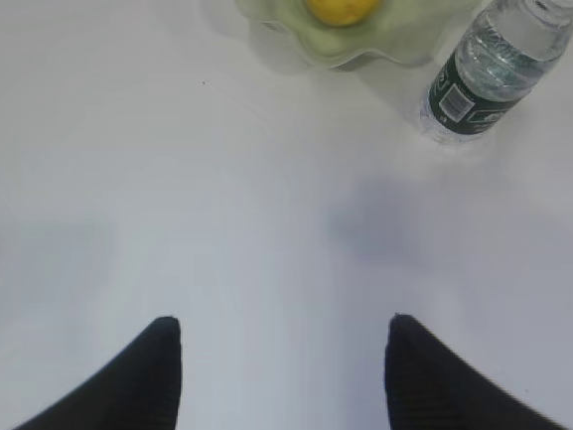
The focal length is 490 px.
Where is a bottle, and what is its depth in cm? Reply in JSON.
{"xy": [488, 71], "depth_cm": 31.9}
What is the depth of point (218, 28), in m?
0.439
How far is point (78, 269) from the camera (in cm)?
38.0
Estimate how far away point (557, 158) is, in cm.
41.8
